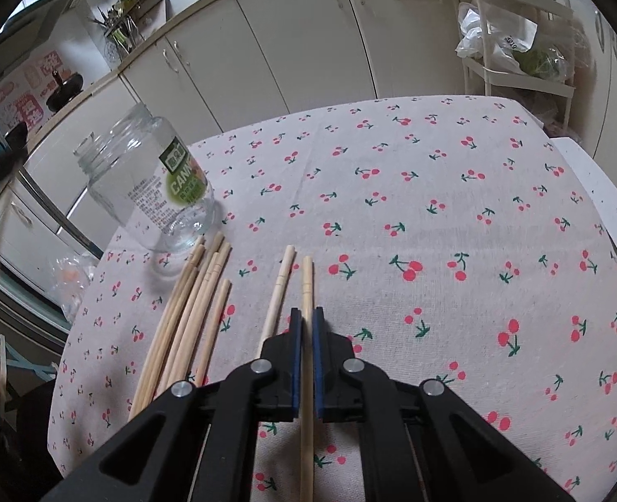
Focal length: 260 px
From where the picture was taken, the cloth @ (430, 226) is about 140 mm away.
Seen from the camera, the surface at (110, 223) lies at a depth of 931 mm.
In the depth comparison of the surface at (403, 130) and the surface at (422, 270), the closer one is the surface at (422, 270).
In camera coordinates, the surface at (419, 395) has a depth of 63 mm.
In camera coordinates, the surface at (259, 79) has a depth of 866 mm.
